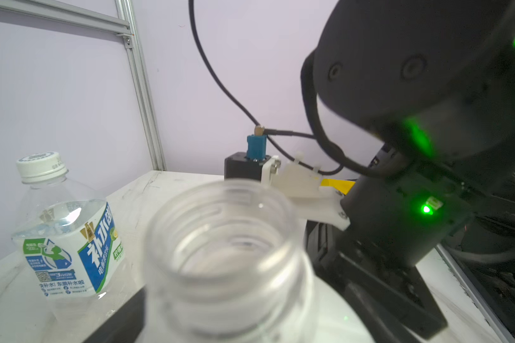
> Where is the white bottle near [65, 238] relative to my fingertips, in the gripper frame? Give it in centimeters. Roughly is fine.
17 left; 4 down; 8 forward
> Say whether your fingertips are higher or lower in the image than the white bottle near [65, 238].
Lower
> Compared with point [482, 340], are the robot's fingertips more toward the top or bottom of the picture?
Top
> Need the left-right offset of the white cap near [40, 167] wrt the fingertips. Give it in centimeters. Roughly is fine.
18 left
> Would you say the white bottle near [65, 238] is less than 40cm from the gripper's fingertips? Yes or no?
Yes
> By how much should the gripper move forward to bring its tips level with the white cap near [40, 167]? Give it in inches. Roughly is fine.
4
